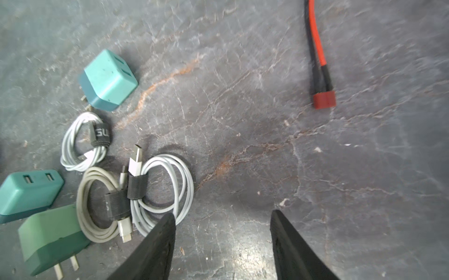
- Estimate how far the teal charger @ x=108, y=82 sits to the left or right of the gripper tips. I need it in cm.
- It's 11.2 centimeters to the left.
- vertical distance from gripper axis to the teal charger @ x=108, y=82 (tool frame), in cm?
- Around 6.3 centimeters up, I think.
- how far ahead of the gripper tips is the teal charger @ x=108, y=82 along its axis
I need it in cm.
- The teal charger @ x=108, y=82 is 9.6 centimeters ahead.
